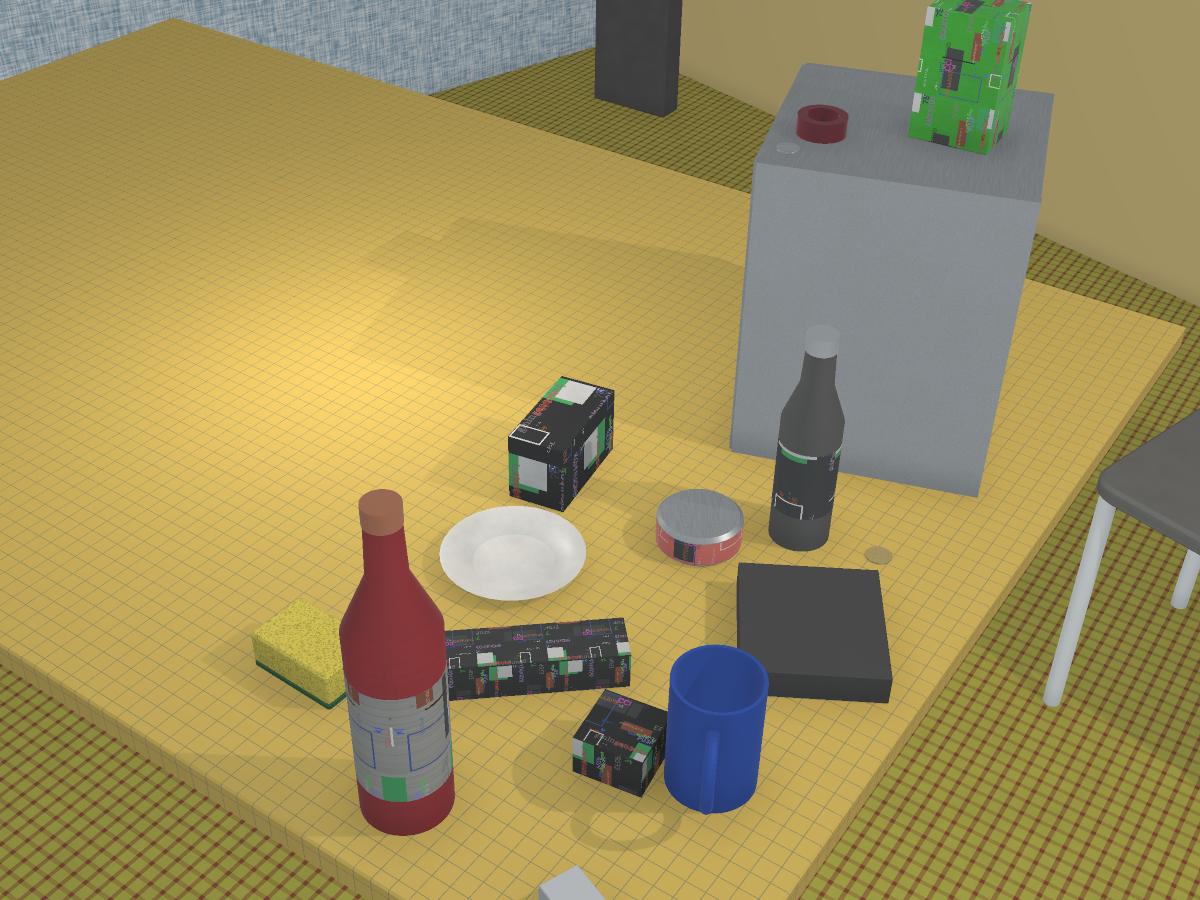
How far does the plate located at x=512, y=553 sit from the box located at x=815, y=631?
Answer:
0.31 metres
What distance is the plate located at x=512, y=553 from the camera at?
Answer:
1.41 metres
Estimate the camera's range to the box located at x=815, y=631.
Answer:
1.29 metres
